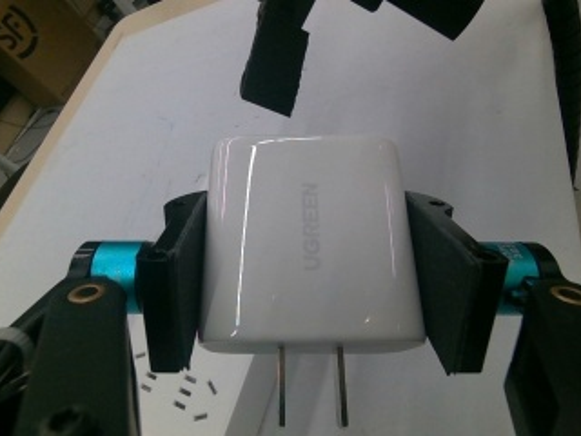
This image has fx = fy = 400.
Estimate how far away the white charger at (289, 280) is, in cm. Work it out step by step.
True size: about 4.1 cm
Edges: (206, 280), (416, 280)
Size in the image = 416 - 206 = 210 px
Distance from the camera = focal length * true size / size in the image = 400 * 4.1 / 210 = 7.8 cm
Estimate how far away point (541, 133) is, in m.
0.214
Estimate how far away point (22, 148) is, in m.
2.338
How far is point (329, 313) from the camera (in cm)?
7.3
